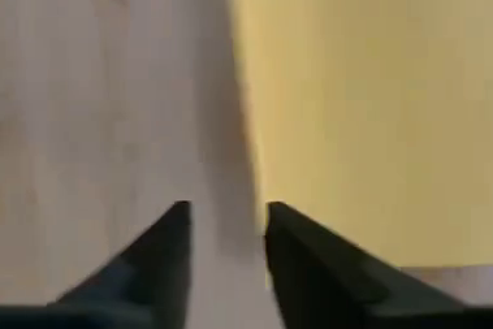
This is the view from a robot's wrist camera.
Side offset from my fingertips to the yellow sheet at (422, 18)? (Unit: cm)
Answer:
About 6.0 cm to the right.
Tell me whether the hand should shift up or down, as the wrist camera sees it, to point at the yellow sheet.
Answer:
Up.
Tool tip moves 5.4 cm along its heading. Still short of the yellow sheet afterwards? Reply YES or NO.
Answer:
NO
